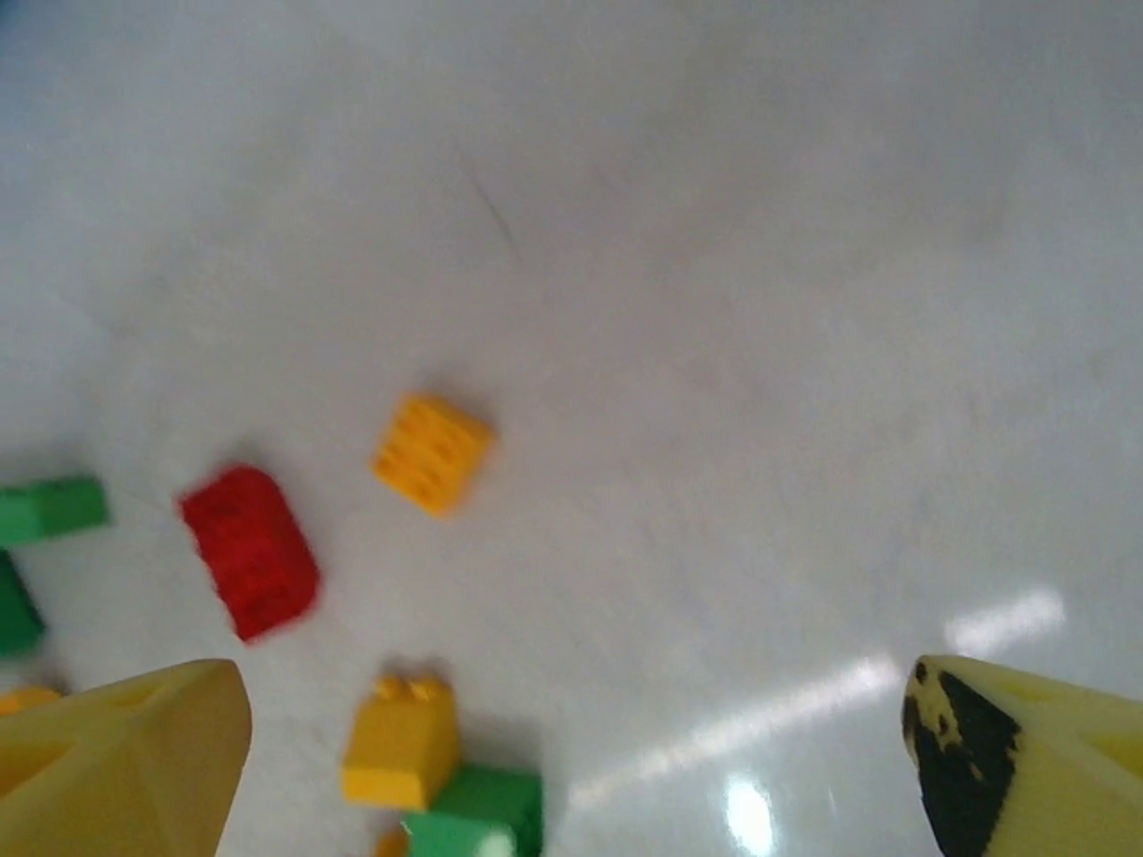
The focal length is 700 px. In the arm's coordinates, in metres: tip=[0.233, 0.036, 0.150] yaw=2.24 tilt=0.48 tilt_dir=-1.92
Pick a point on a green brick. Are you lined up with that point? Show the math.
Green brick: at (41, 509)
Going straight down, the gripper lands at: (688, 511)
Offset right in the picture: about -0.249 m
Offset up in the picture: about -0.002 m
Picture right, in the arm's axes = (cos(yaw), sin(yaw)) = (cos(2.24), sin(2.24)) = (-0.620, 0.784)
Picture up, in the arm's axes = (-sin(yaw), cos(yaw)) = (-0.784, -0.620)
Move = offset right * picture right + offset up * picture up = -0.249 * (-0.620, 0.784) + (-0.002) * (-0.784, -0.620) = (0.156, -0.194) m
Goal = tip + move = (0.233, 0.036) + (0.156, -0.194) = (0.389, -0.158) m
Length of the move = sqrt(0.156^2 + (-0.194)^2) = 0.249 m
Lined up (within 0.02 m)? 0.249 >= 0.02, so no
